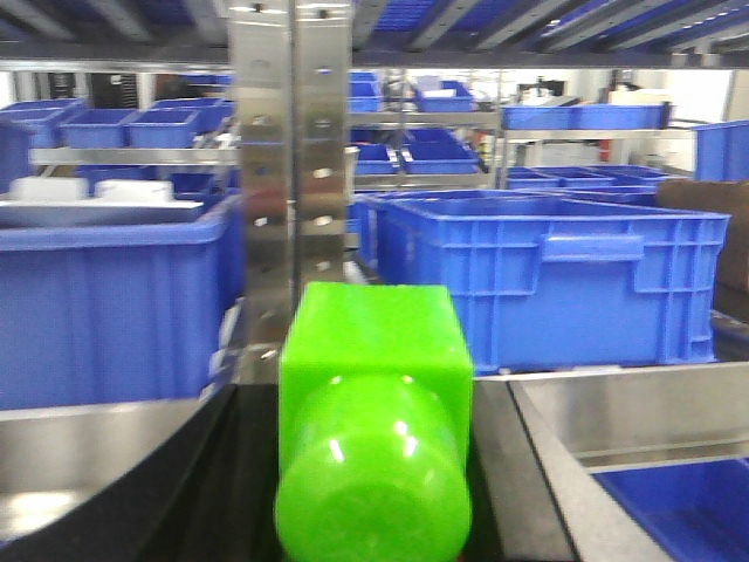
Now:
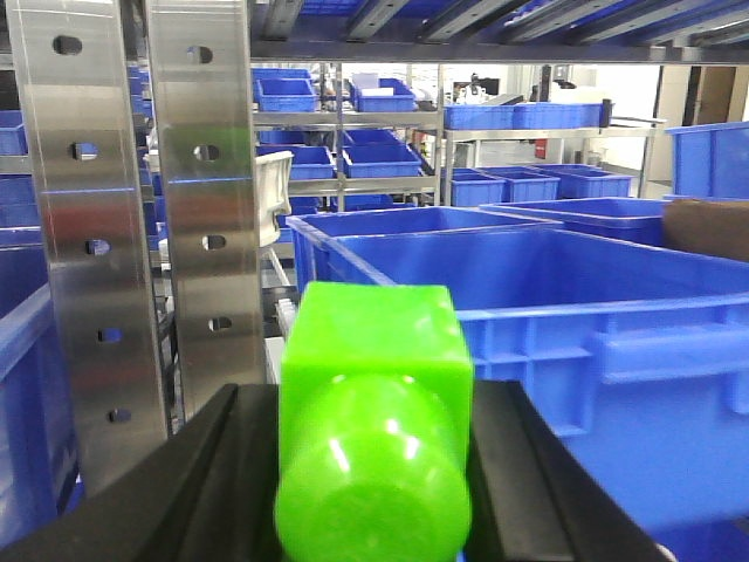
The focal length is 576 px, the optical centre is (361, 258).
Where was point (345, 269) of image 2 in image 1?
[396, 216]
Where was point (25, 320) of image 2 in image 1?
[214, 212]
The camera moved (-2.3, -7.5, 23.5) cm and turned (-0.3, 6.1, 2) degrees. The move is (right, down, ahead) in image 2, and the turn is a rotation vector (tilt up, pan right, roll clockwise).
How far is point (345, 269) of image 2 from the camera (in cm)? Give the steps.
Same point in image 1: (396, 216)
Lens distortion: small
With the camera's turn undone = (396, 216) rotated by (0.3, -6.1, -2) degrees = (333, 213)
Shift in y = 213 - 269 = -56 px
Pixels from centre = 213 - 258 = -45 px
Depth = (focal length · move down - pixels from centre · move ahead) / shift = (576 · (-7.5) - (-45) · 23.5) / (-56) = (-4320 - (-1057.5)) / (-56) = -3262.5 / (-56) = 58.3 cm
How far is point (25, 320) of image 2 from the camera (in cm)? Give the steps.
Same point in image 1: (214, 212)
Lens distortion: small
With the camera's turn undone = (214, 212) rotated by (0.3, -6.1, -2) degrees = (145, 214)
Shift in x = 145 - 25 = 120 px
Pixels from centre = 145 - 361 = -216 px
Depth = (focal length · move right - pixels from centre · move ahead) / shift = (576 · (-2.3) - (-216) · 23.5) / 120 = (-1324.8 - (-5076)) / 120 = 3751.2 / 120 = 31.3 cm
